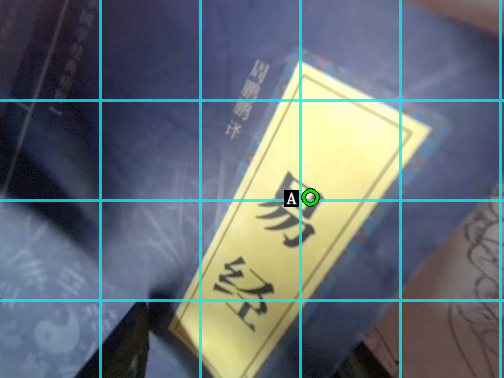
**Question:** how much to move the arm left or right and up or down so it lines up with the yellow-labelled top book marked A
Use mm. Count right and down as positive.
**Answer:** (+21, -50)

